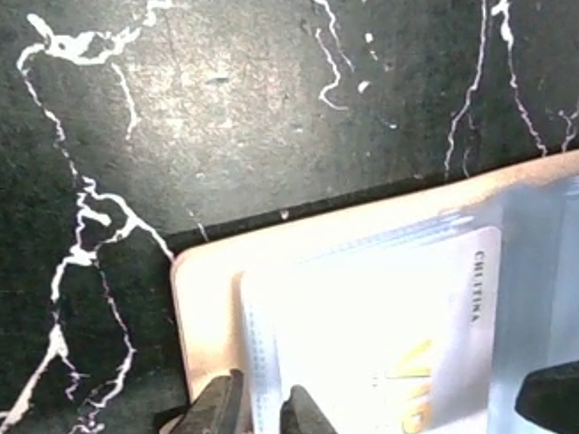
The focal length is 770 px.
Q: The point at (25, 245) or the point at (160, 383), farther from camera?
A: The point at (160, 383)
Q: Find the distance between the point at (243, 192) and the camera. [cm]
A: 15.2 centimetres
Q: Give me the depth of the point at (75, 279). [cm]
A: 14.5 centimetres
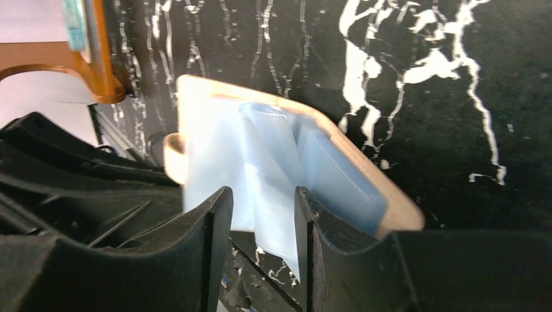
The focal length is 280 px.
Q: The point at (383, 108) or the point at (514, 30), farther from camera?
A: The point at (383, 108)
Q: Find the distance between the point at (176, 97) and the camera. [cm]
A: 27.6 centimetres
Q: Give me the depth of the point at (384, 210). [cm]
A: 12.2 centimetres
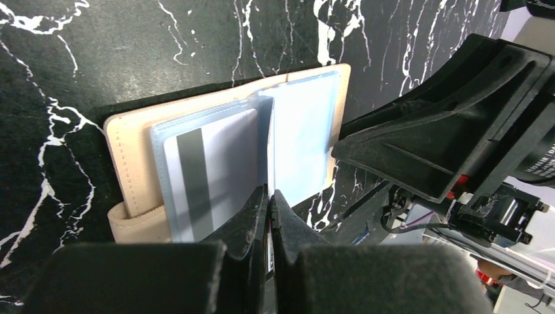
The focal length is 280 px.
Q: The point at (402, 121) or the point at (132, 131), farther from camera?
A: The point at (402, 121)
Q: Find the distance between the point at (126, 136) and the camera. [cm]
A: 11.1 centimetres
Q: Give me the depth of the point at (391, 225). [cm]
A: 45.2 centimetres
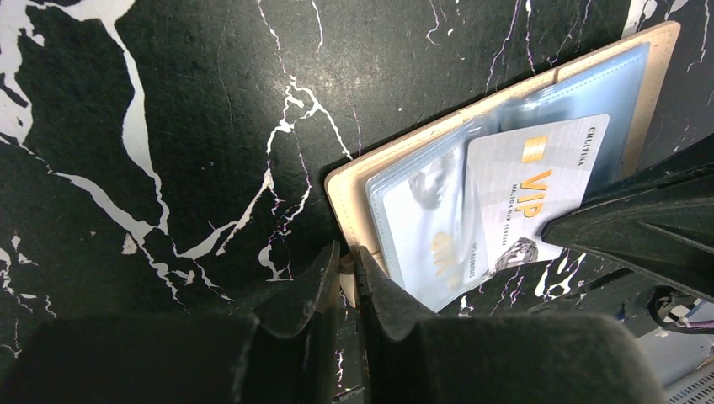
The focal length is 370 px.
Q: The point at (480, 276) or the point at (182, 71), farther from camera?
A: The point at (480, 276)
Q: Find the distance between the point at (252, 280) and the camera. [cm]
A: 14.1 centimetres
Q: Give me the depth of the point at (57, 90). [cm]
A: 8.7 centimetres
